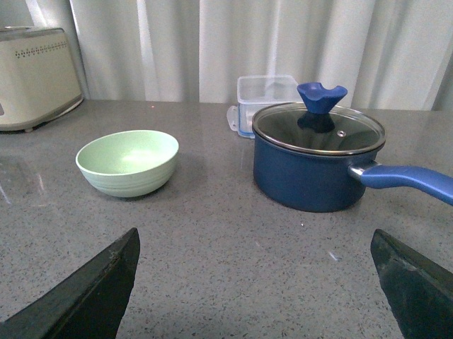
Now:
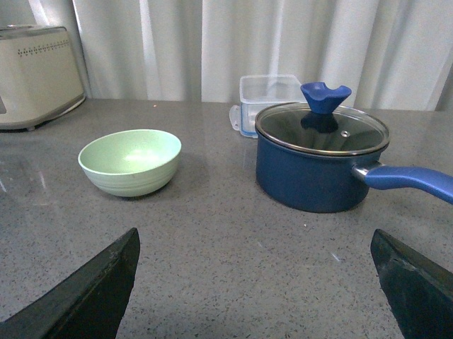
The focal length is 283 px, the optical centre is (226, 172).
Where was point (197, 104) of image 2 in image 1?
[194, 104]
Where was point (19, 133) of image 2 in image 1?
[17, 135]
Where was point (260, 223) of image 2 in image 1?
[257, 223]
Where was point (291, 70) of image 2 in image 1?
[289, 71]
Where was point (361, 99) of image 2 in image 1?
[358, 99]
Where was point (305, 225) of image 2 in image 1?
[302, 225]
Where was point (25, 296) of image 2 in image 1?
[22, 296]
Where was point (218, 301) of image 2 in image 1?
[215, 300]
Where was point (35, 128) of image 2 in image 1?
[32, 129]
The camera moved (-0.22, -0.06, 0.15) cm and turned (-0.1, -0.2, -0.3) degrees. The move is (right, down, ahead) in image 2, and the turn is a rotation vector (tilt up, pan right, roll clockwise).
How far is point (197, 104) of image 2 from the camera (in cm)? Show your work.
Match in image 1: (194, 104)
Lens distortion: small
With the camera's turn undone = (194, 104) rotated by (0.1, 0.2, 0.3) degrees = (195, 103)
Disparity in x = 195 - 197 = -2 px, too small to triangulate
Depth ≈ 73.9 cm
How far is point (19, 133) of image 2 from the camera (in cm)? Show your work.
Match in image 1: (17, 135)
Lens distortion: small
With the camera's turn undone = (17, 135) rotated by (0.1, 0.2, 0.3) degrees = (19, 134)
Disparity in y = 134 - 133 = 1 px, too small to triangulate
Depth ≈ 57.2 cm
